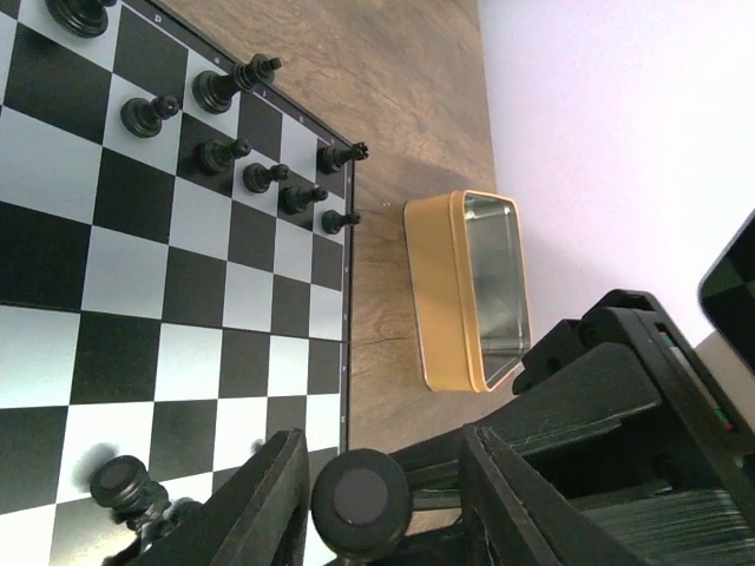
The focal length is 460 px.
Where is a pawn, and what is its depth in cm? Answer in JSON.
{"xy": [143, 117], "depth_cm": 18.3}
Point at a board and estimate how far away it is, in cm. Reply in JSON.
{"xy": [174, 309], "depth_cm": 19.6}
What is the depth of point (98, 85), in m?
0.18
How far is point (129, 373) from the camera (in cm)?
17.7
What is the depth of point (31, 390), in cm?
14.8
